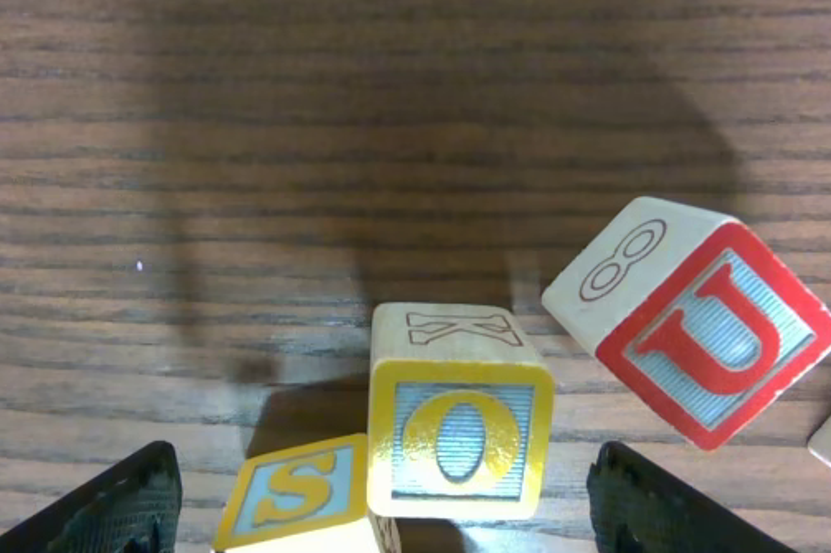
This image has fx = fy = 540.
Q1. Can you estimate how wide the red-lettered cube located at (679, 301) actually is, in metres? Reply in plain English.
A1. It's about 0.041m across.

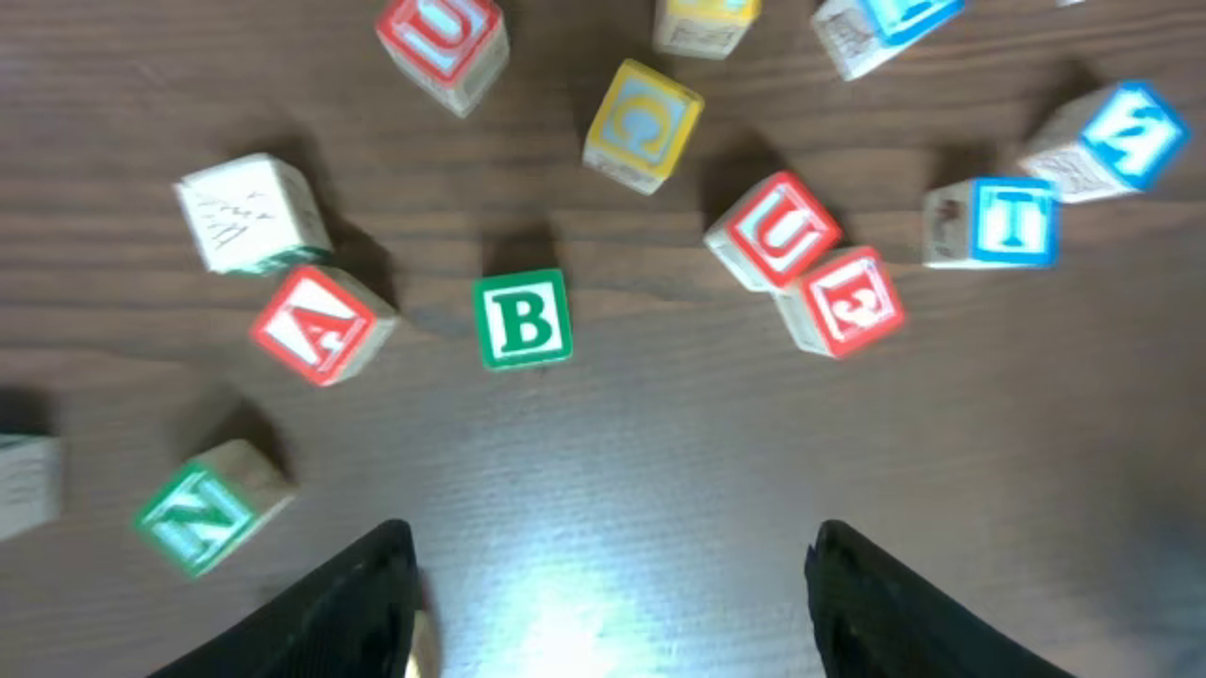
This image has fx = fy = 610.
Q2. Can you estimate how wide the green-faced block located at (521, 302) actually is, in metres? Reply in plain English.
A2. It's about 0.030m across.

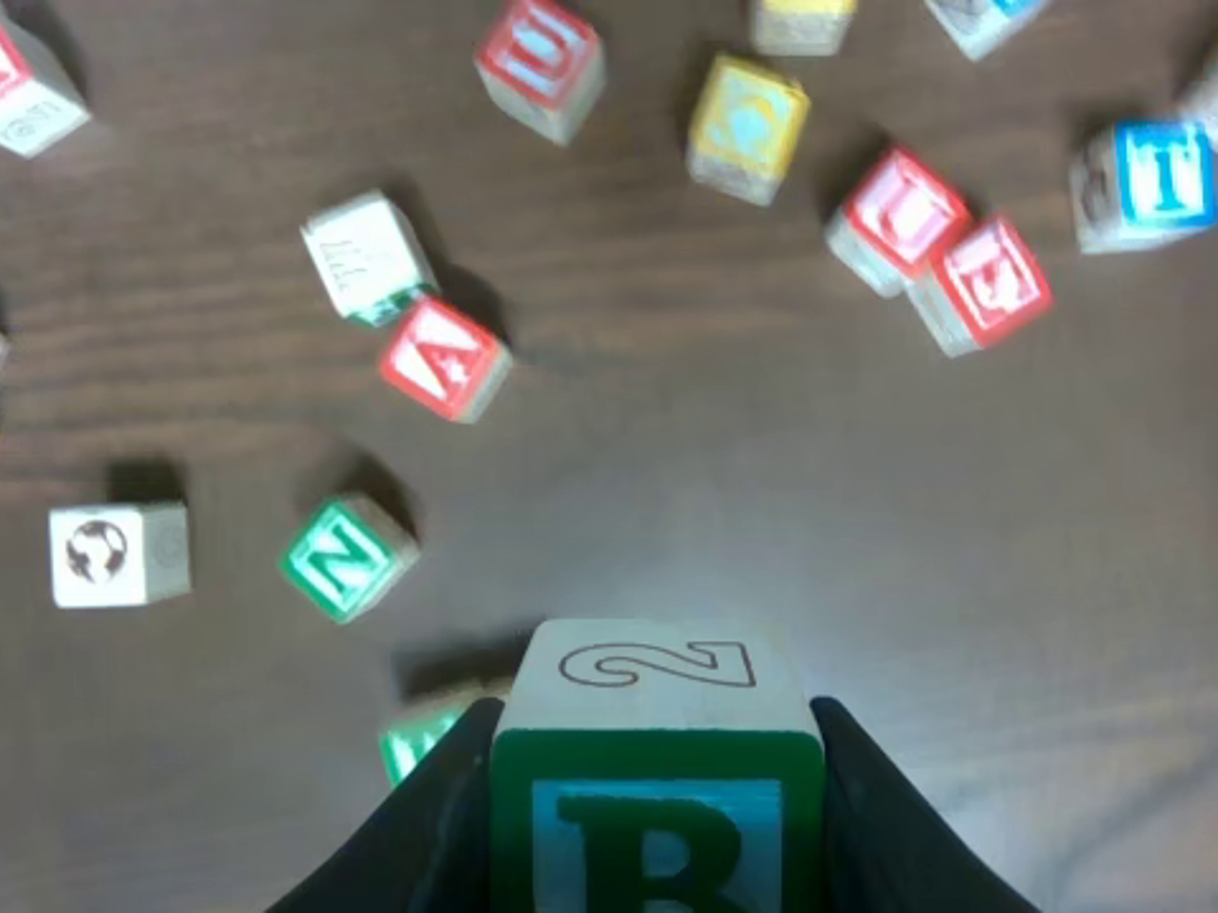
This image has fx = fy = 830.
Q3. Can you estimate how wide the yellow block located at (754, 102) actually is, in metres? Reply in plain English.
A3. It's about 0.033m across.

